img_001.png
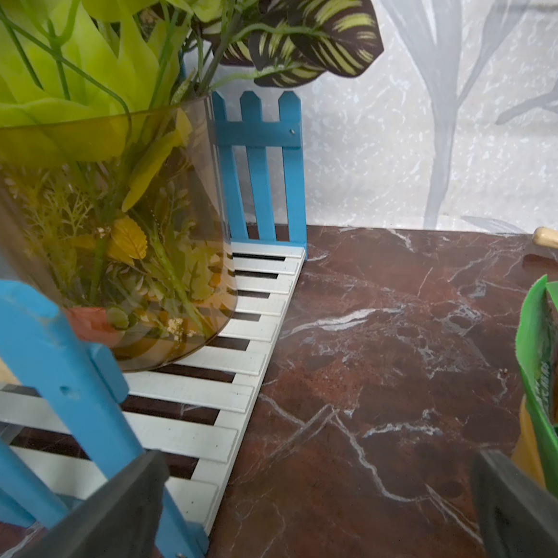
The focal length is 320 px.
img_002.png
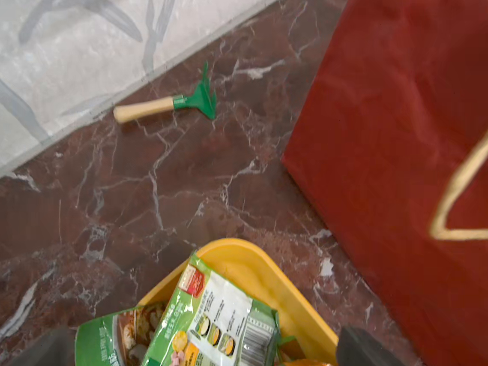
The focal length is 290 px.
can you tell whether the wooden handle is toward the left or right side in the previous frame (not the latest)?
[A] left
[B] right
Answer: [B] right
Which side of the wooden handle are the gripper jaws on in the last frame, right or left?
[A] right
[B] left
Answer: [A] right
